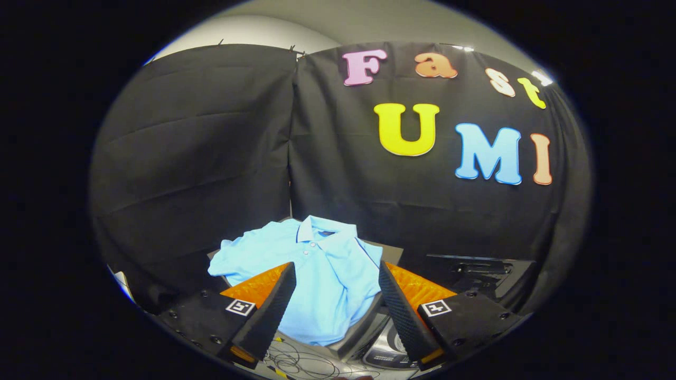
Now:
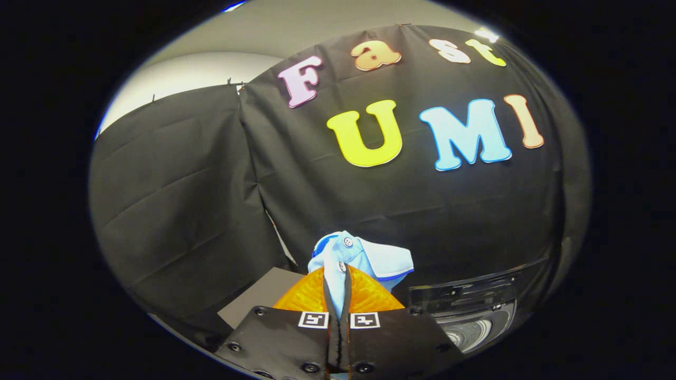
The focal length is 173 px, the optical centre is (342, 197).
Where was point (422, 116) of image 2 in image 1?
[458, 127]
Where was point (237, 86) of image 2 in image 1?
[298, 54]
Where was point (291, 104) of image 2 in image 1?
[346, 83]
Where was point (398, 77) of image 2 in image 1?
[449, 90]
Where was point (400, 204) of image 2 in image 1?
[414, 195]
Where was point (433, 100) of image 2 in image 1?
[471, 117]
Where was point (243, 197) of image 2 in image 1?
[271, 148]
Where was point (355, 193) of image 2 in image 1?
[377, 175]
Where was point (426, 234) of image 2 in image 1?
[426, 229]
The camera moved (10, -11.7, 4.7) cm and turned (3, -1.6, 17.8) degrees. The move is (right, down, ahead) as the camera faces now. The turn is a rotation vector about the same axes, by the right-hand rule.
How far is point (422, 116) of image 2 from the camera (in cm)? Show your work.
Match in image 1: (458, 127)
Lens distortion: too large to triangulate
Depth by eye ~ 58.3 cm
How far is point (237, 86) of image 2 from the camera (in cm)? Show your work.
Match in image 1: (298, 54)
Lens distortion: too large to triangulate
Depth by eye ~ 78.5 cm
